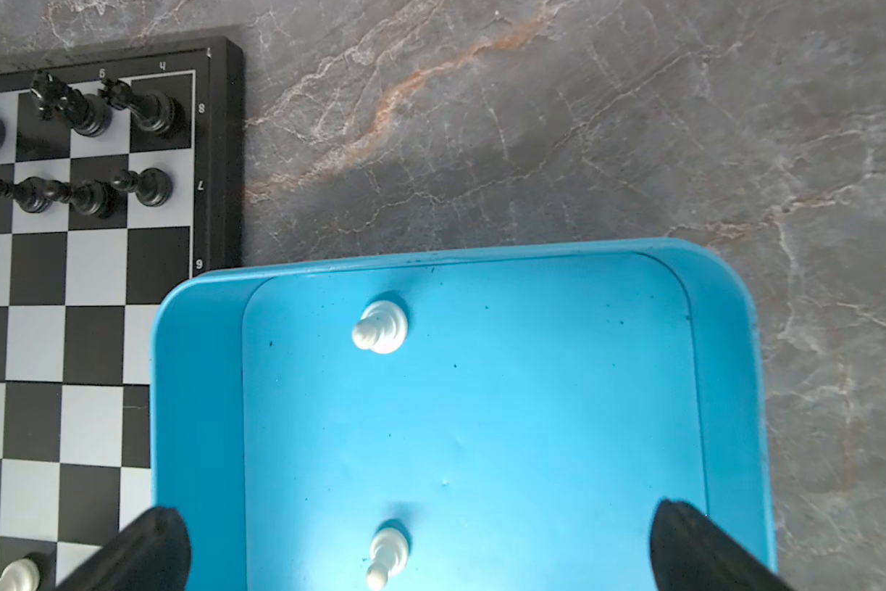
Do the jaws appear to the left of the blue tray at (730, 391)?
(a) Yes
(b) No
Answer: a
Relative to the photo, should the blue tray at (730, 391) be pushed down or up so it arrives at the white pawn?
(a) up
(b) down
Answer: b
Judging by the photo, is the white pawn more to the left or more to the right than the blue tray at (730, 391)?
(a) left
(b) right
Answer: a
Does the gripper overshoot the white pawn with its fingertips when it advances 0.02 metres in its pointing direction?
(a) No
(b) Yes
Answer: a
